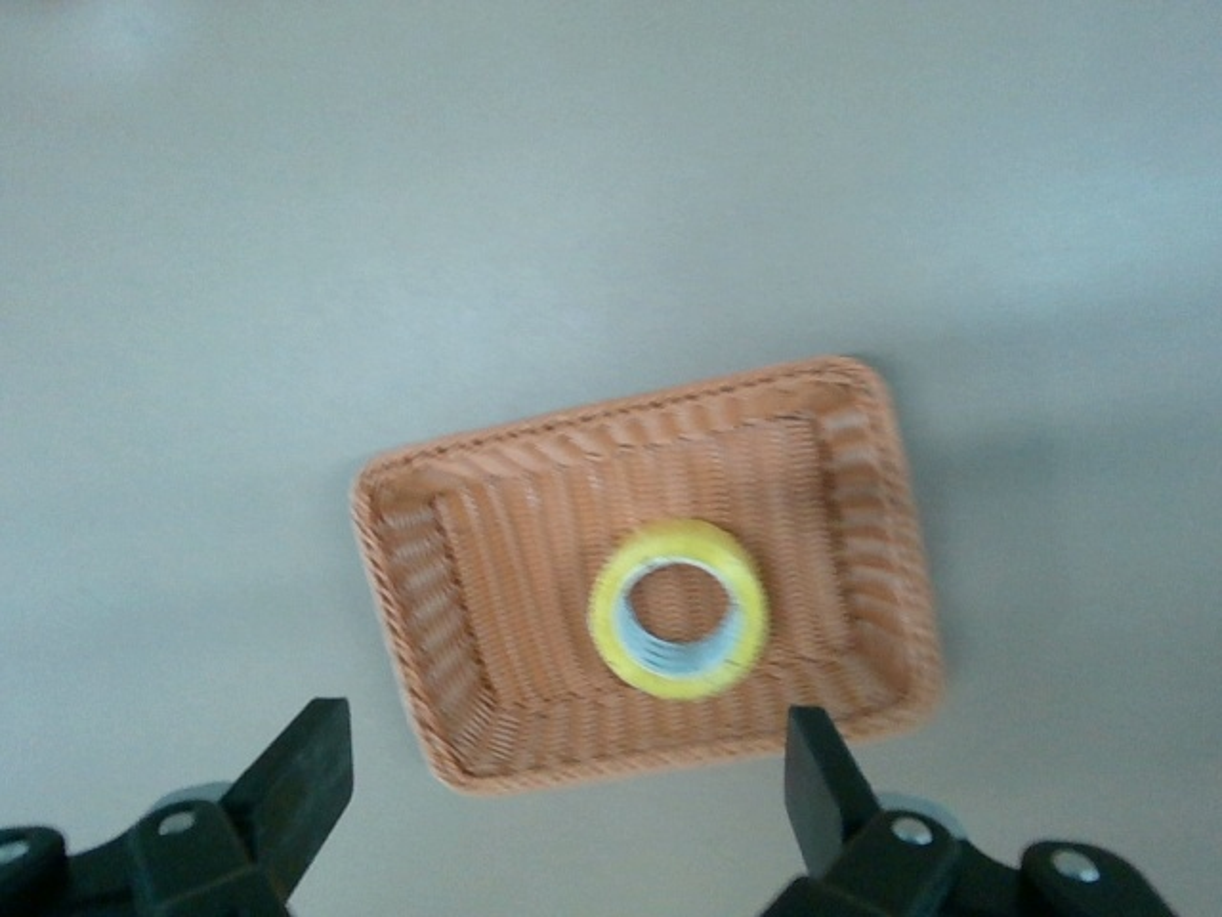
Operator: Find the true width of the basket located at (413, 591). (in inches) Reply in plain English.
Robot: It's about 9.5 inches across.
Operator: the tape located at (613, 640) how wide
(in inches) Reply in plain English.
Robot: Best guess: 4.6 inches.
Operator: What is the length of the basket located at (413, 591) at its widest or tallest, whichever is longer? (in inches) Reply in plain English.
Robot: 13.7 inches or so.
